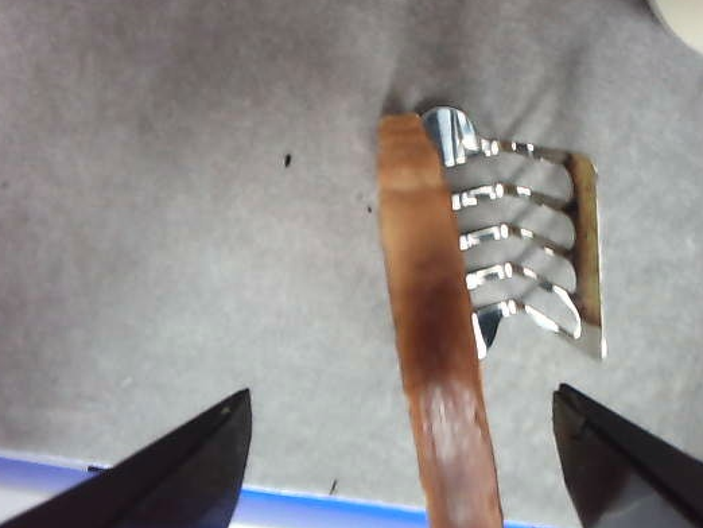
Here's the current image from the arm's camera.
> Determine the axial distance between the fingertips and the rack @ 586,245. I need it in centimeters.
I'd say 12.4 centimeters.
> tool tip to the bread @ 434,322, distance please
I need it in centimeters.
Around 2.4 centimeters to the bread @ 434,322.
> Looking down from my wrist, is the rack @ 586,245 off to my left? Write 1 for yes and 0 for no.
0
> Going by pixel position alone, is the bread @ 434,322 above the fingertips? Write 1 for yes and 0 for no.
1.
